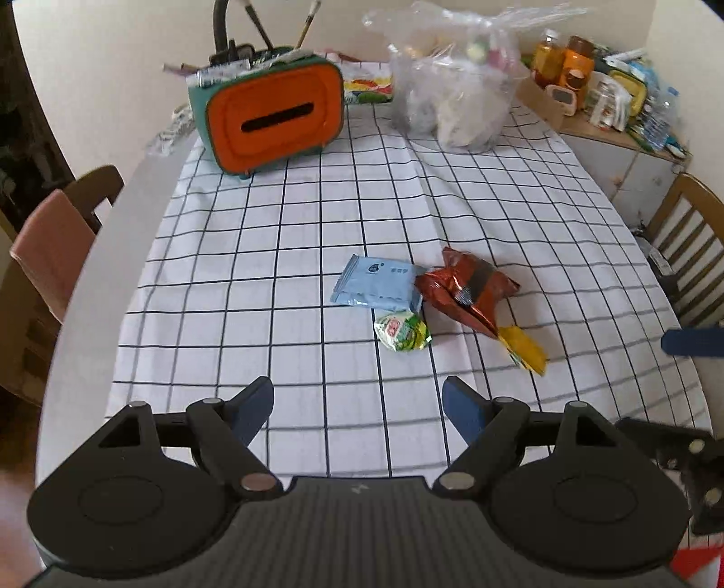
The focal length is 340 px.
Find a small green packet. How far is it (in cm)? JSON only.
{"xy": [403, 333], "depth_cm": 28.8}
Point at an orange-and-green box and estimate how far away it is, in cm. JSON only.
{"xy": [272, 116], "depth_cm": 37.5}
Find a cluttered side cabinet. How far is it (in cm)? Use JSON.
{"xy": [602, 104], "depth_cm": 51.3}
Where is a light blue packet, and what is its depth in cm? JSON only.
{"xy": [378, 288], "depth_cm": 31.3}
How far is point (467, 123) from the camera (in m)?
0.433
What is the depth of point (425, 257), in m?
0.355
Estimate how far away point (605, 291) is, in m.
0.336
